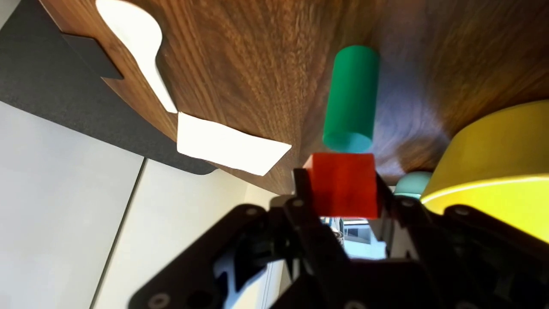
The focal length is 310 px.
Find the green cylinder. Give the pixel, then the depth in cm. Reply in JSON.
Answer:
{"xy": [353, 94], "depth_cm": 17.9}

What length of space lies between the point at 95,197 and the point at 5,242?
1.056 feet

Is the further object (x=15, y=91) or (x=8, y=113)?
(x=8, y=113)

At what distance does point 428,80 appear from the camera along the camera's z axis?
212mm

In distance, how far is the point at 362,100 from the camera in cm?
17.7

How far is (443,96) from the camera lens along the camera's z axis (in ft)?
0.739

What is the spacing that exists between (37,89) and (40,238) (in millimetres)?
569

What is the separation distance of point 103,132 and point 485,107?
1.329m

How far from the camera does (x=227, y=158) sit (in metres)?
0.417

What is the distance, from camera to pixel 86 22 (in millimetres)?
219

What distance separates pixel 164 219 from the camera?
1489 mm

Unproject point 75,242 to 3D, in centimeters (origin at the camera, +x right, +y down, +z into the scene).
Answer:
(-82.3, 35.4, 128.9)

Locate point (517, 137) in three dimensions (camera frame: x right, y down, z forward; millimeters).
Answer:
(147, -11, 192)

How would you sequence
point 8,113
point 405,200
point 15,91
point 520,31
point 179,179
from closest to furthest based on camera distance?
1. point 405,200
2. point 520,31
3. point 15,91
4. point 8,113
5. point 179,179

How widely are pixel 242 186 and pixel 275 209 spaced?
161.1 centimetres

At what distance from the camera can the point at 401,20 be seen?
171 millimetres

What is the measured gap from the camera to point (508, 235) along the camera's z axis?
10.5cm

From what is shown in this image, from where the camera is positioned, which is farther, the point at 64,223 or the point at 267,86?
the point at 64,223
